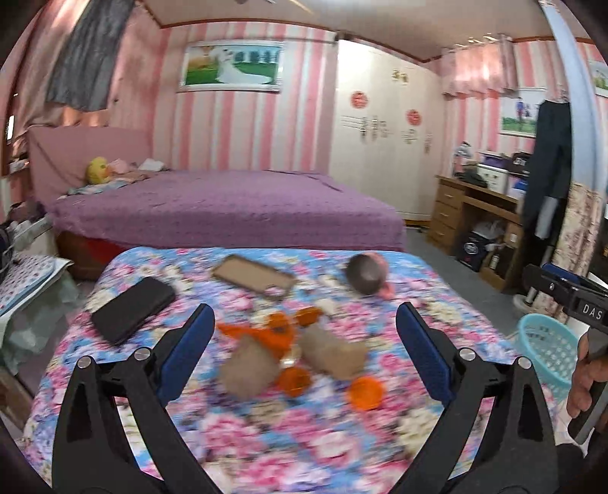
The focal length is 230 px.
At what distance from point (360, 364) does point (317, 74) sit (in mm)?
3220

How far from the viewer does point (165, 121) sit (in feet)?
7.55

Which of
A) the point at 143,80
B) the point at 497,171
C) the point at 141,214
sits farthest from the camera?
the point at 143,80

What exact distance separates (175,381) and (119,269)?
43.8 cm

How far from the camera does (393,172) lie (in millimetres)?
2534

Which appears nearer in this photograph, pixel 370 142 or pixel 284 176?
pixel 284 176

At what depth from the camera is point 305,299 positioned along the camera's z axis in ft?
1.26

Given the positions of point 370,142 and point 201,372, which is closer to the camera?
point 201,372

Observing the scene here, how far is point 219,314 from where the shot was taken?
32.1cm

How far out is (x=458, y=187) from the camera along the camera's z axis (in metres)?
1.85

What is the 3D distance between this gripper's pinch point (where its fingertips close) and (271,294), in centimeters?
25.7

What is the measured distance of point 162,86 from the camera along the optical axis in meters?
2.09

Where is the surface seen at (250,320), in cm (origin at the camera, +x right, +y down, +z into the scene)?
(-7.8, 11.4, 32.3)

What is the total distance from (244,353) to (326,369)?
100 millimetres

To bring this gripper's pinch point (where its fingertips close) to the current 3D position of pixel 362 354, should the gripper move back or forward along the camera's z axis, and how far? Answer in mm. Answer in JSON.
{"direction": "forward", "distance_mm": 96}

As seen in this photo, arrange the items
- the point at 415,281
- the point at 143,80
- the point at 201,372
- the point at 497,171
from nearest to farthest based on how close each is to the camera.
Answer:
the point at 201,372, the point at 415,281, the point at 497,171, the point at 143,80

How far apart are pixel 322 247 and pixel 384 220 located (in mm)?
348

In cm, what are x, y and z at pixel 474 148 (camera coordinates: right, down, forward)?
(200.4, -109.7, 205.2)

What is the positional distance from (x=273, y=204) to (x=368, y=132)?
6.010ft

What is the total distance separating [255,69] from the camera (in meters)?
2.30

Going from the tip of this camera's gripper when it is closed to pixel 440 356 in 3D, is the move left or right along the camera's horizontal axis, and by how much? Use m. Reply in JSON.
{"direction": "right", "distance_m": 0.051}

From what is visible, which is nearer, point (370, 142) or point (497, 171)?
point (497, 171)

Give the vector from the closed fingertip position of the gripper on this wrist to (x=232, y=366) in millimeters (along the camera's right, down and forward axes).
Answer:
(-70, 88, 70)

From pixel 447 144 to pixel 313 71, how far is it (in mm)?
1993

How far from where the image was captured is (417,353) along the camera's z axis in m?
0.08

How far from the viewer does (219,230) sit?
38.77 inches

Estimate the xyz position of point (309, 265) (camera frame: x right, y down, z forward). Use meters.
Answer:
(0.012, 0.047, 0.475)
